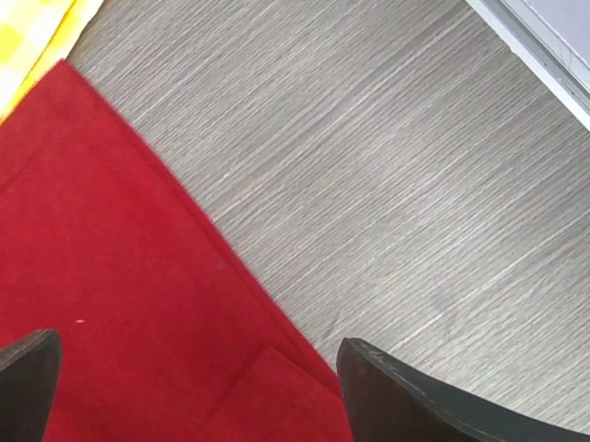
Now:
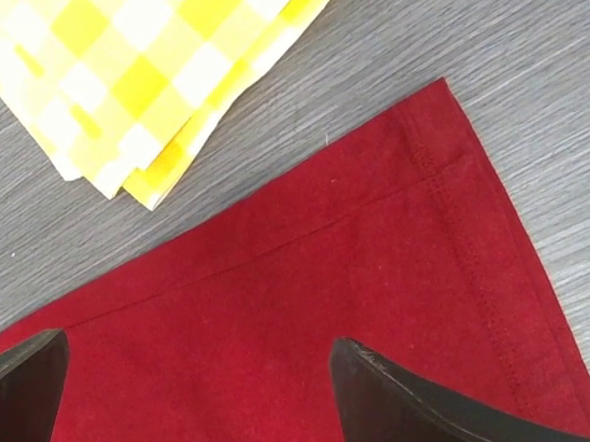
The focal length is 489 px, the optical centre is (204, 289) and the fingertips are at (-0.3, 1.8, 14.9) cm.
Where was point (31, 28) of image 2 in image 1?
out of view
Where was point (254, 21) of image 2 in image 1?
[33, 50]
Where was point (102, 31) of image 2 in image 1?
out of view
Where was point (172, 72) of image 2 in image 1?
out of view
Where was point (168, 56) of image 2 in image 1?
out of view
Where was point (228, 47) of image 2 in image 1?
[19, 68]
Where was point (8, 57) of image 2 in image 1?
out of view
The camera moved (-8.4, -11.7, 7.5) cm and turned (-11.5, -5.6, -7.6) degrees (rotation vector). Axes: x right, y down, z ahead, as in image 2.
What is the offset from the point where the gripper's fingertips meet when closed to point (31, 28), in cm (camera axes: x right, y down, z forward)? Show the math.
Match in image 1: out of view, so can't triangulate
Depth ≈ 26.6 cm
Right of the camera ≈ -9.5 cm
Down from the camera ≈ -14.4 cm
Offset = (right, down, depth) − fingertips = (-9.5, -14.4, 26.6) − (-0.3, 1.8, 14.9) = (-9.2, -16.2, 11.7) cm
Between the fingers? no
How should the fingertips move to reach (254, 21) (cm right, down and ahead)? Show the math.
Match in image 1: (33, 50)
Lens distortion: small
Corrected for the turn = (33, 50) rotated by (11.5, 5.6, 7.6) degrees = (109, -98)
Parallax in x = 109 − 254 = -145 px
Pixels from centre = 109 − 204 = -95 px
Depth = (focal length × move right − pixels from centre × move ahead) / parallax = (489 × (-8.4) − (-95) × 7.5) / (-145) = (-4107.6 − (-712.5)) / (-145) = -3395.1 / (-145) = 23.4 cm
Right of the camera = (x − centre x) × depth / focal length = (254 − 204) × 23.4 / 489 = 2.4 cm
Down from the camera = (y − centre y) × depth / focal length = (21 − 289) × 23.4 / 489 = -12.8 cm
Offset = (right, down, depth) − fingertips = (2.4, -12.8, 23.4) − (-0.3, 1.8, 14.9) = (2.7, -14.6, 8.5) cm
Between the fingers? no
